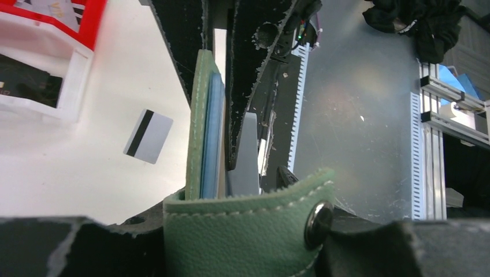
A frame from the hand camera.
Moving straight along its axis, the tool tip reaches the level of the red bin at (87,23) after 308 millimetres.
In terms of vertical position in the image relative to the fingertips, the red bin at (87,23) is further up.
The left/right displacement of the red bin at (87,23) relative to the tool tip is 249 millimetres left.
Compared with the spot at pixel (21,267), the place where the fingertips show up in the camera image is higher.
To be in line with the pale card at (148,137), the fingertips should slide 167 millimetres left.
